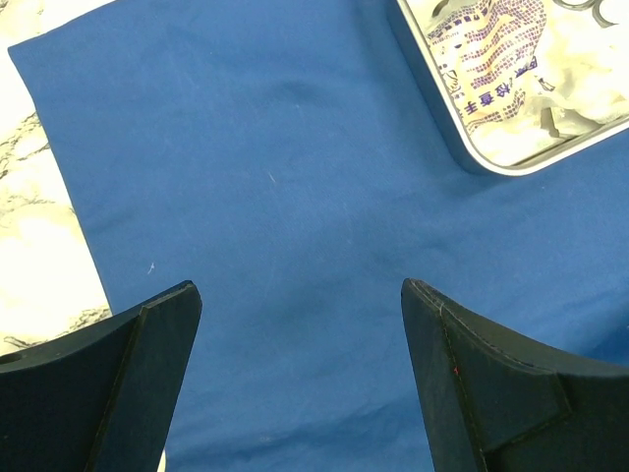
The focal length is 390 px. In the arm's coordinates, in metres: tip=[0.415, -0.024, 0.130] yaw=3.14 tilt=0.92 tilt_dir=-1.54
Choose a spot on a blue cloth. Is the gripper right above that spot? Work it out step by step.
Blue cloth: at (250, 149)
Spot straight below the gripper: (313, 276)
Offset right in the image ≈ -0.041 m
Offset up in the image ≈ 0.086 m
Image right, in the arm's axes = (cos(yaw), sin(yaw)) = (cos(3.14), sin(3.14)) = (-1.000, 0.002)
Image up, in the arm's axes = (-sin(yaw), cos(yaw)) = (-0.002, -1.000)
Move = offset right * image right + offset up * image up = -0.041 * (-1.000, 0.002) + 0.086 * (-0.002, -1.000) = (0.041, -0.086) m
Target = tip + move = (0.415, -0.024) + (0.041, -0.086) = (0.456, -0.110) m
Length of the move = sqrt(0.041^2 + (-0.086)^2) = 0.095 m
Lined up (within 0.02 m)? 0.095 >= 0.02, so no
